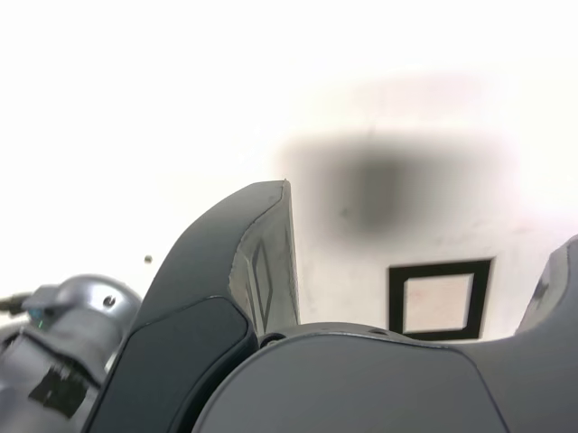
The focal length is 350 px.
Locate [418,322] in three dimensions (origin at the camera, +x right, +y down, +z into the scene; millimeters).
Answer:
(138, 110, 366)

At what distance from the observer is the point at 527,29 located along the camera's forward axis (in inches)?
9.35

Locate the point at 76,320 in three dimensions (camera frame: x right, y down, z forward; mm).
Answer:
(-203, 100, 337)

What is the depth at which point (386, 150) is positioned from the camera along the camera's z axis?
283mm

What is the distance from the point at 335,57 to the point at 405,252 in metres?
0.18

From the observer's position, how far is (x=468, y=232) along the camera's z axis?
0.31m

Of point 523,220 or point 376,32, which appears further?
point 523,220

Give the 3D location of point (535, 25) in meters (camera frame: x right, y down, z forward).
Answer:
(0.168, -0.129, 0.236)

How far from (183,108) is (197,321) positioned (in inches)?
9.48

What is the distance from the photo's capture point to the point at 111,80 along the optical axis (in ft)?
0.88

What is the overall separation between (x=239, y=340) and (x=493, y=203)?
0.985ft

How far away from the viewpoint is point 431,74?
255mm

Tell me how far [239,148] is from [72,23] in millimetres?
148

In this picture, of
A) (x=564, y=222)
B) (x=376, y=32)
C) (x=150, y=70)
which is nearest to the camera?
(x=376, y=32)

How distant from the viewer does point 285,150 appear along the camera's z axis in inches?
11.35

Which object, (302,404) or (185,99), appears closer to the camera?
(302,404)

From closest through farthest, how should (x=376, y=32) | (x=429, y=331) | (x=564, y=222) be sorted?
(x=376, y=32), (x=564, y=222), (x=429, y=331)

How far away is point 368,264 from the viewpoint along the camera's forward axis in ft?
1.10

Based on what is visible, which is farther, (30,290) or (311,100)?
(30,290)

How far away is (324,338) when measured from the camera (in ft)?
0.20

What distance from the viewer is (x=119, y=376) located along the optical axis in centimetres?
6.2

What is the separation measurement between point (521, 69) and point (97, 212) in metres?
0.37

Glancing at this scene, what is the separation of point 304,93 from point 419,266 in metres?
0.19
